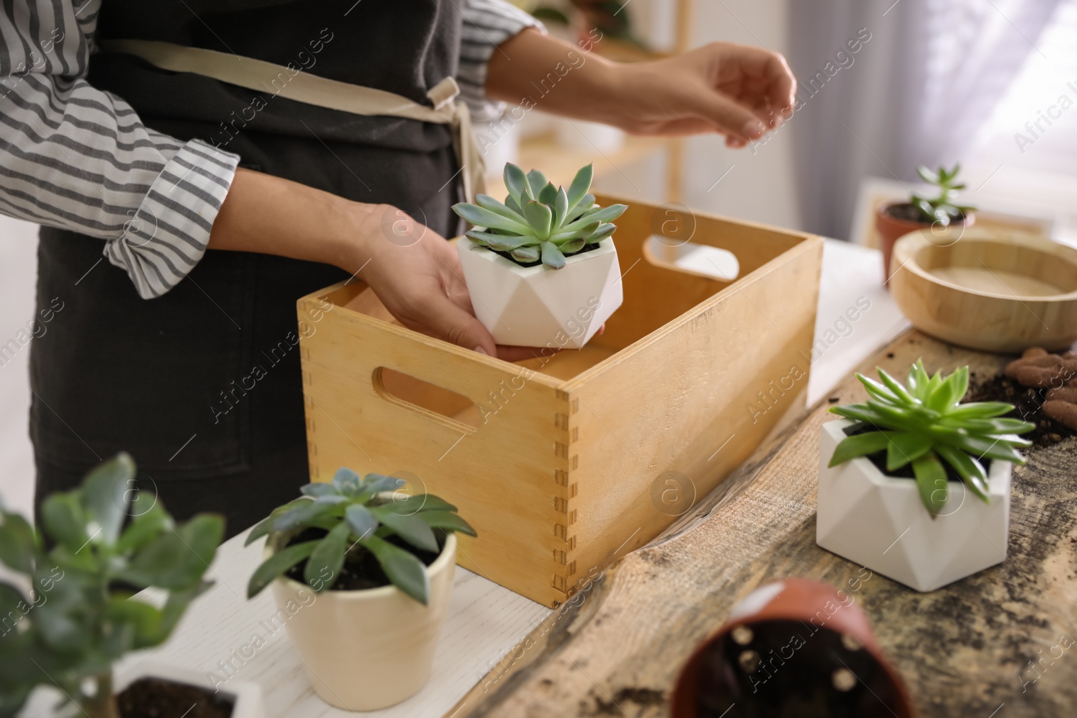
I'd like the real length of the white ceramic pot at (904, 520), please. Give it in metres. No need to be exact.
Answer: Approx. 0.11 meters.
